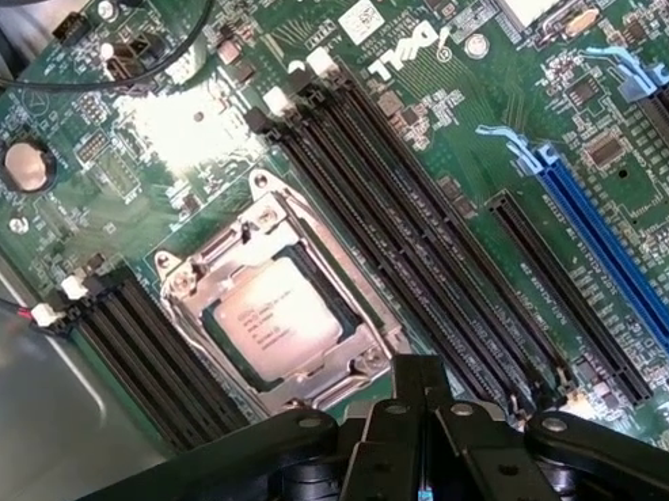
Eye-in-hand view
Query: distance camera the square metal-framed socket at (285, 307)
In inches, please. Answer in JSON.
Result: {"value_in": 8}
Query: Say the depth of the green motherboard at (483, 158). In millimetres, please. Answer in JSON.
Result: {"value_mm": 186}
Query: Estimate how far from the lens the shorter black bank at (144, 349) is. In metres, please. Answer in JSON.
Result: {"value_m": 0.24}
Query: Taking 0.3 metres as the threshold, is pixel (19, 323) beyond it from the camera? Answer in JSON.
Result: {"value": false}
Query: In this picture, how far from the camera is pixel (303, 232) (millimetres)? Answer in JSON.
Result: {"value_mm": 205}
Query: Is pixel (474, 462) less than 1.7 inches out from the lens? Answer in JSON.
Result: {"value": false}
